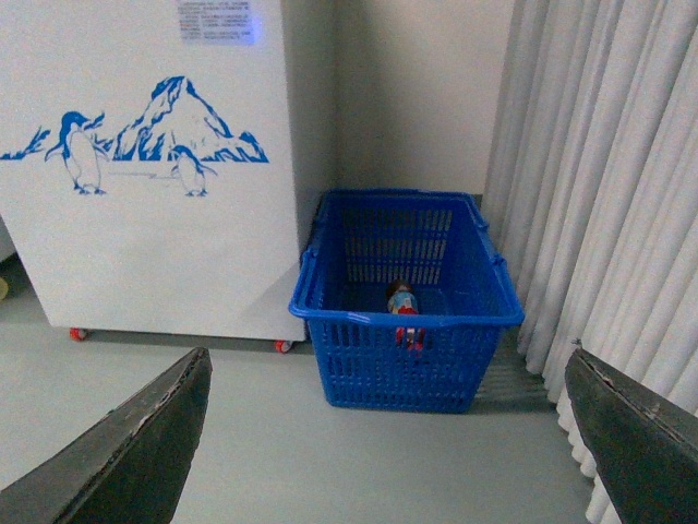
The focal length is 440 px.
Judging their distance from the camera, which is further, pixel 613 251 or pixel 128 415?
pixel 613 251

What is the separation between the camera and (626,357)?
0.549 metres

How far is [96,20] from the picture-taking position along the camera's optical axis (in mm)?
588

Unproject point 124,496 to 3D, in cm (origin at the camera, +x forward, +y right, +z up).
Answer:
(7.0, -3.6, -3.7)

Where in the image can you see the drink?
(404, 306)

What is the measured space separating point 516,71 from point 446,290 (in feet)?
1.547

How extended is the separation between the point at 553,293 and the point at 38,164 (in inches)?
35.06

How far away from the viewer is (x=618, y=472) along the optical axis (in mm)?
84

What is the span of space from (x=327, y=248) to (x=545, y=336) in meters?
0.440

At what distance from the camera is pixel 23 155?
690mm

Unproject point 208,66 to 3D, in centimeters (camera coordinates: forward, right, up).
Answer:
(61.4, -20.0, 28.6)

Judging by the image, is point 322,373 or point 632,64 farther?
point 322,373

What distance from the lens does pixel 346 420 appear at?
2.564 ft

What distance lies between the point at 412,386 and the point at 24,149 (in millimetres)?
744

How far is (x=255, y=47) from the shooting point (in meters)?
0.600

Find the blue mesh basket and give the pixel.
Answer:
[404,359]

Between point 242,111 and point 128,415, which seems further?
point 242,111

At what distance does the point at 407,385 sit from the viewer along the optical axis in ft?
2.464

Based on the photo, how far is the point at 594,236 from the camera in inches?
24.45
